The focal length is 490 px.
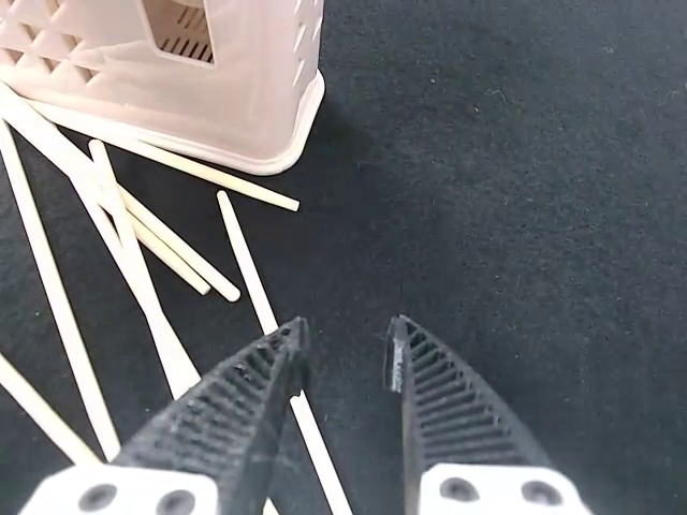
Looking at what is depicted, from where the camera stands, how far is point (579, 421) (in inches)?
7.06

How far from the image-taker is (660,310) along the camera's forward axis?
0.198 metres

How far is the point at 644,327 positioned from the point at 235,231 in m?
0.169

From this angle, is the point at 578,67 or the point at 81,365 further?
the point at 578,67

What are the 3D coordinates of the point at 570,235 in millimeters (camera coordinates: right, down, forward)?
(100, -7, 209)

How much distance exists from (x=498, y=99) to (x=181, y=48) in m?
0.147

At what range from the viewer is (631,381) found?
186 mm

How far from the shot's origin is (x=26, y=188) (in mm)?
201

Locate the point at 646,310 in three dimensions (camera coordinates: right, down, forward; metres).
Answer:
(0.125, 0.024, 0.198)

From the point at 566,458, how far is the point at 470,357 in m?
0.047

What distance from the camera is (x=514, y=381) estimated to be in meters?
0.183

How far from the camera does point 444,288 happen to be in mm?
196

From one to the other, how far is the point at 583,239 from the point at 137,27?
190 mm

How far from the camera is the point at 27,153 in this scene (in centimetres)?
20.7

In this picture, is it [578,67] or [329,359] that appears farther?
[578,67]

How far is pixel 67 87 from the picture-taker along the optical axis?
0.200m

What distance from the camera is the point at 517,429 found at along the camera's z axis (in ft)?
0.297

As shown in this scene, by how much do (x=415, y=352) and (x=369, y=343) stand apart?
69mm

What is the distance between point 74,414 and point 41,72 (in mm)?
134

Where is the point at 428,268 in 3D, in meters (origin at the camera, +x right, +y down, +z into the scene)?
(0.038, 0.007, 0.199)
